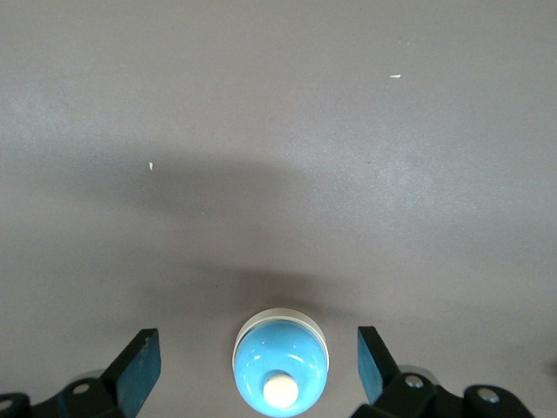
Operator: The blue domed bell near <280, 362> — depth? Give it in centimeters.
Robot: Somewhere near 19.3 cm.
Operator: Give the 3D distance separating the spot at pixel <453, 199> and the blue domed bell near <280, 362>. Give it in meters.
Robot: I get 0.146 m.
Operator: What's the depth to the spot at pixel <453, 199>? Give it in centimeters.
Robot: It's roughly 21.3 cm from the lens.
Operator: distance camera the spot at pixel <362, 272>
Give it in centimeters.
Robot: The spot at pixel <362, 272> sits about 21.9 cm away.
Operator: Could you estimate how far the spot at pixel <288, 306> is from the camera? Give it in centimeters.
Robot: I'd say 22.4 cm.
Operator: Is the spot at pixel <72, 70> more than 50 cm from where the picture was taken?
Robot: no
